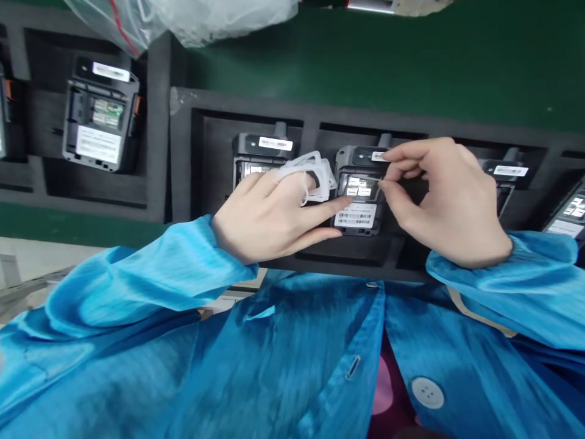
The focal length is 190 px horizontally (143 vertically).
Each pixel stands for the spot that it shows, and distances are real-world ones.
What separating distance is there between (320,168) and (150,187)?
17.6cm

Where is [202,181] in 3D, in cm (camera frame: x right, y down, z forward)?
(-9.9, -5.5, 21.7)

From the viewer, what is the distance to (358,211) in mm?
204

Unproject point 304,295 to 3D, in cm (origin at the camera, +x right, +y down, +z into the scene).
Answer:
(1.7, 12.9, 24.2)

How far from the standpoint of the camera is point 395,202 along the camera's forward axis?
6.43 inches

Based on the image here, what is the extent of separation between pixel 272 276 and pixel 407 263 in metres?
0.24

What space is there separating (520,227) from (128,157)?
17.71 inches

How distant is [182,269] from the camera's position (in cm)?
15.2

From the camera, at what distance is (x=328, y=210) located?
0.17 m

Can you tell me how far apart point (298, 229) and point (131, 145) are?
200mm

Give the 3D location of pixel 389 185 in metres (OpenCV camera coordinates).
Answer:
(0.088, -0.040, 0.169)

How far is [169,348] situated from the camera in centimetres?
16.5

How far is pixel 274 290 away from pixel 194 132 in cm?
25.8

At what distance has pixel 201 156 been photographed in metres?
0.21

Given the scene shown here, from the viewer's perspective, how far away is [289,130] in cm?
19.0

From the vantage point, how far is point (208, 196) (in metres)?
0.22

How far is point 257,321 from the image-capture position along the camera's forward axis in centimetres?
19.2
